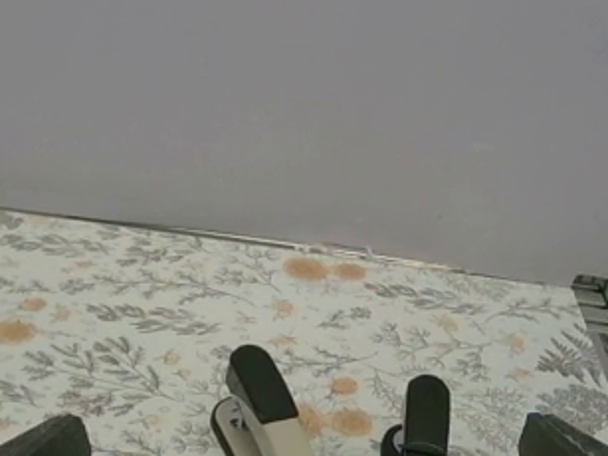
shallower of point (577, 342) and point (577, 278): Point (577, 342).
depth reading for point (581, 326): 67 cm.
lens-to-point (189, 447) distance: 49 cm.
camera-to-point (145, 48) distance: 69 cm.
